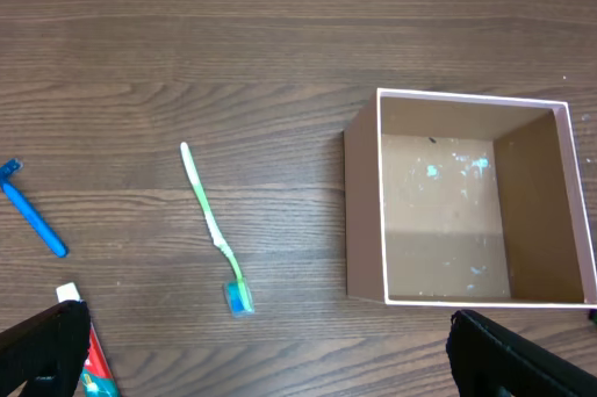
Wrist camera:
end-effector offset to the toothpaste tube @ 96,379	0.153 m left, 0.230 m down and 0.156 m forward
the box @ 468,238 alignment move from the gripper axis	0.223 m right and 0.160 m down
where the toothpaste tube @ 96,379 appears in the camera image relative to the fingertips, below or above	below
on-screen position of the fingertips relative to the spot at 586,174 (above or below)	below
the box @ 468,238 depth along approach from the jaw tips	0.280 m
